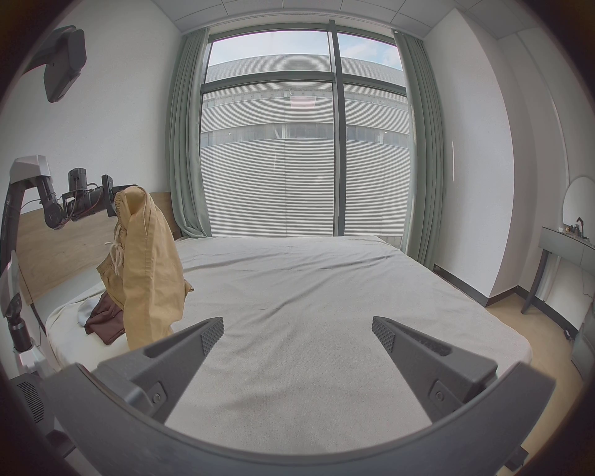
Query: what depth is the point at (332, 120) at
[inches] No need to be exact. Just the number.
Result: 53
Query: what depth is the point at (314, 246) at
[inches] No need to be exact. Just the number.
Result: 48
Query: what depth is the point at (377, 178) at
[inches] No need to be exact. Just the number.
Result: 55
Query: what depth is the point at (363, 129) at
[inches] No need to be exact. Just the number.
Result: 51
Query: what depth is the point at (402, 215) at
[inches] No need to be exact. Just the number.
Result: 58
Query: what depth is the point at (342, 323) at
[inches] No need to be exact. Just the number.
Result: 18
